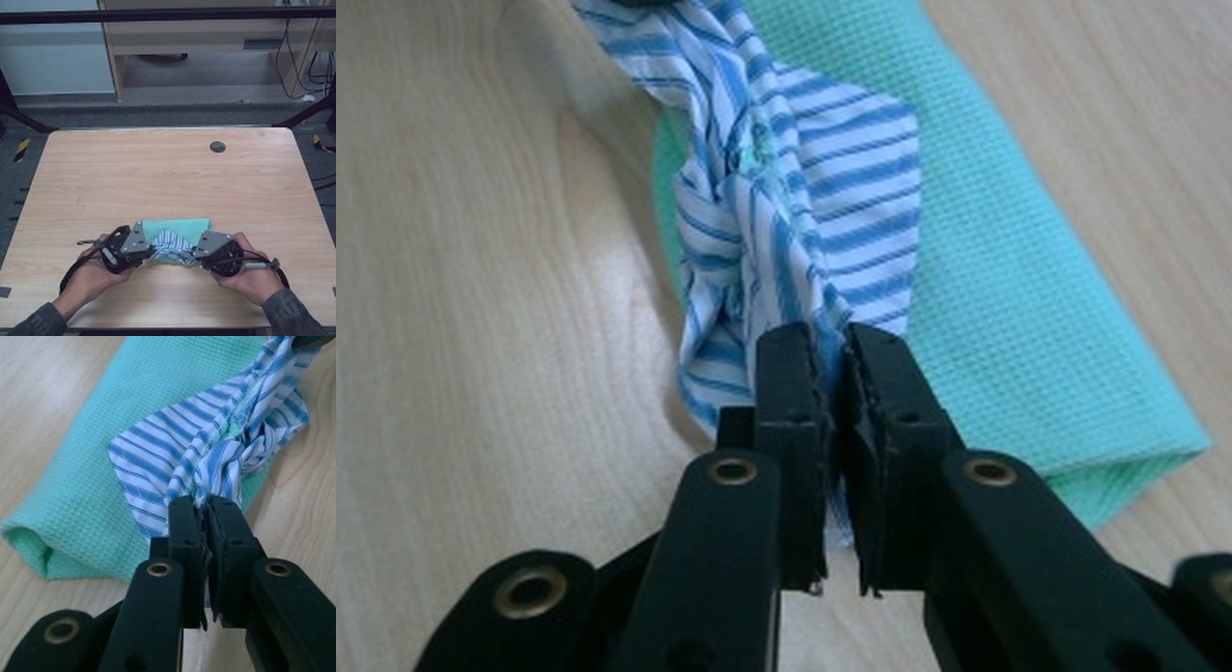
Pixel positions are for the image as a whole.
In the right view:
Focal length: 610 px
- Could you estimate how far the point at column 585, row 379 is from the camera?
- 0.14 meters.
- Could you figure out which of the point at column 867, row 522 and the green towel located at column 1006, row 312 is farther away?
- The green towel located at column 1006, row 312.
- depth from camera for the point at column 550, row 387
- 0.14 meters.
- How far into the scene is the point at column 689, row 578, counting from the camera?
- 0.05 meters.
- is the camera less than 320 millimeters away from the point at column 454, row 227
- Yep.
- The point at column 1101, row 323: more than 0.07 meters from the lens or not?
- Yep.
